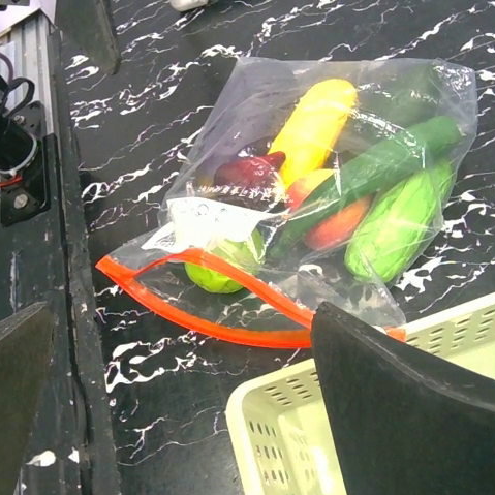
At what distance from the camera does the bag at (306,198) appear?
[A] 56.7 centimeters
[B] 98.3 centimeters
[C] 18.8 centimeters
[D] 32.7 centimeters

D

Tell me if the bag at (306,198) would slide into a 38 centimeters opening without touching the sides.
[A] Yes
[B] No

A

